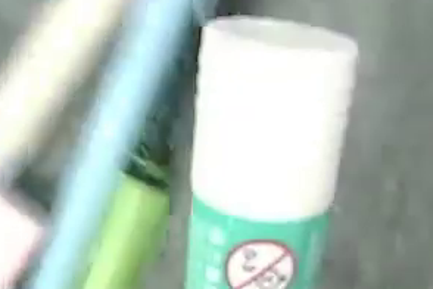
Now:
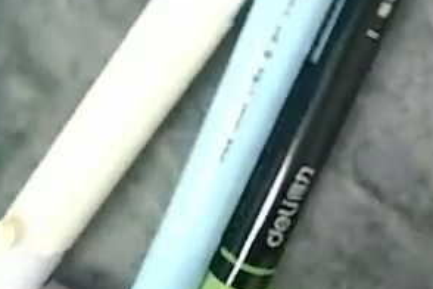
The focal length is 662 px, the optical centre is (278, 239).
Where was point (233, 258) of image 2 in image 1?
[143, 161]
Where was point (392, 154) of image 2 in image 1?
hidden
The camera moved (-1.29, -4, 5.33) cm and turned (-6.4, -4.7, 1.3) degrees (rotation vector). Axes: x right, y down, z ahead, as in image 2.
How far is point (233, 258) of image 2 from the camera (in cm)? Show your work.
Match in image 1: (143, 161)
Lens distortion: small
Corrected for the turn = (143, 161) rotated by (6.4, 4.7, -1.3) degrees = (194, 89)
Parallax in y = 89 - 258 = -169 px
Pixels from centre = 89 - 239 = -150 px
Depth = (focal length * move down - pixels from centre * move ahead) / parallax = (662 * (-4) - (-150) * 5.33) / (-169) = (-2648 - (-799.5)) / (-169) = -1848.5 / (-169) = 10.9 cm
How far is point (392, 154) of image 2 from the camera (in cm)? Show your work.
Match in image 1: hidden, so can't triangulate
Estimated depth ≈ 11.7 cm
